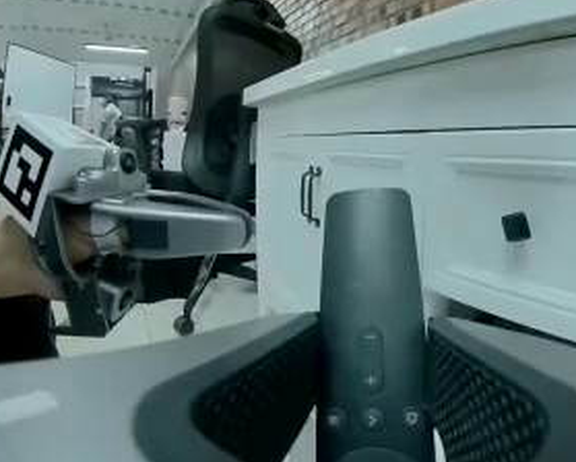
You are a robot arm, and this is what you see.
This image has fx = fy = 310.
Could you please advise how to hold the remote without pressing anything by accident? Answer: Grip it by its sides, away from the buttons.
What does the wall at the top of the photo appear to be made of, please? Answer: Brick
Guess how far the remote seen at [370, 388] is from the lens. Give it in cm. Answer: around 9.9 centimetres
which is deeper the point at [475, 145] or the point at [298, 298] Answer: the point at [298, 298]
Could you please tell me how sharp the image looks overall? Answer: The image looks rather soft and slightly blurry, with little fine detail.
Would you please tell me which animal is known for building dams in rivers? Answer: The beaver
